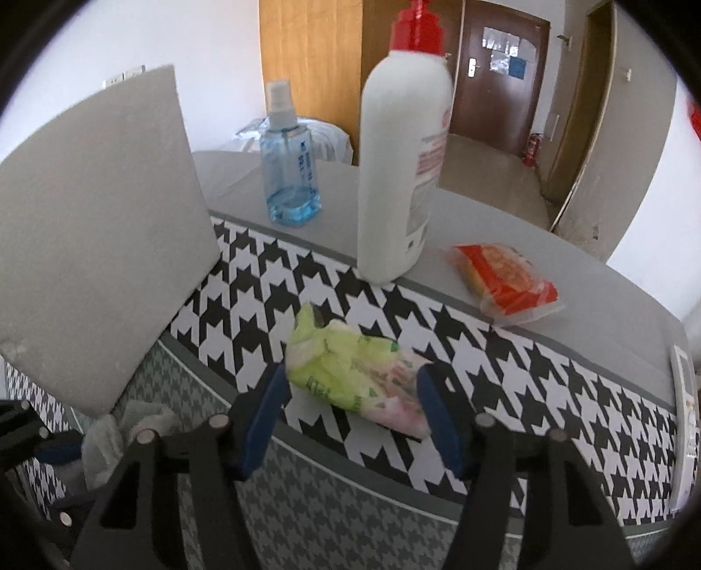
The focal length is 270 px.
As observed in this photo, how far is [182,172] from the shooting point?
0.13 meters

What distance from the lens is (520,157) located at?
2544 mm

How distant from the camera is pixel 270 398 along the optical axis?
0.305 ft

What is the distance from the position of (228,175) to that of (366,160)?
0.27m

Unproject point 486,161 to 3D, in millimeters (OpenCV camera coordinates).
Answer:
(1418, -1424, 2275)

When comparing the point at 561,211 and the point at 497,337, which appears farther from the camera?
the point at 561,211

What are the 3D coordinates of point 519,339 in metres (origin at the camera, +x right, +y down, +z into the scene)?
(0.116, 0.028, 0.156)

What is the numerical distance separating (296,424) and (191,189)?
156 mm

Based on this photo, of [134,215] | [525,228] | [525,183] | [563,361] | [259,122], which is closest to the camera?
[134,215]

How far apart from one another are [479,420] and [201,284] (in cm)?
20.0

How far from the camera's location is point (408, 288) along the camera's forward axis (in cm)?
18.4

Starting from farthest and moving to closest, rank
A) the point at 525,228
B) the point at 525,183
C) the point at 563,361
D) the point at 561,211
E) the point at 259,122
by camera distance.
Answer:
1. the point at 525,183
2. the point at 561,211
3. the point at 259,122
4. the point at 525,228
5. the point at 563,361

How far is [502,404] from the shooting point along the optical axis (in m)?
0.13

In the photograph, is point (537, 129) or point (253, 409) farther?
point (537, 129)

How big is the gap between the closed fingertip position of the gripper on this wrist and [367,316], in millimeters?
48

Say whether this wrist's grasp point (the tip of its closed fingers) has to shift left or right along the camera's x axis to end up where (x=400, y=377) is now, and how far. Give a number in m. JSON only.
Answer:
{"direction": "right", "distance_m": 0.021}

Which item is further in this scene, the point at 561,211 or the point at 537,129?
the point at 537,129

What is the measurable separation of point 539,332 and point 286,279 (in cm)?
18.9

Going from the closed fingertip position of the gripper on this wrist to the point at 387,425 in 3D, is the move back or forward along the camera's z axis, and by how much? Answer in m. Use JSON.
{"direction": "back", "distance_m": 0.021}

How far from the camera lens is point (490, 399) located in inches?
5.21

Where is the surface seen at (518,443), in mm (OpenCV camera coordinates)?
(53, 46, 63)

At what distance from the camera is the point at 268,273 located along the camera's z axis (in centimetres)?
19.3

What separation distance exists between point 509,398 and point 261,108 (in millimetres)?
1614

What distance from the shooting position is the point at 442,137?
0.386ft

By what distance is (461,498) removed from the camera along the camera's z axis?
9.8 centimetres

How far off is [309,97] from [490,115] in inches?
103.67

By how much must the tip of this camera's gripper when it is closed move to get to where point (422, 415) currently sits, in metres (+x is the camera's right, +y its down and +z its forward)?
(0.030, 0.015, -0.022)
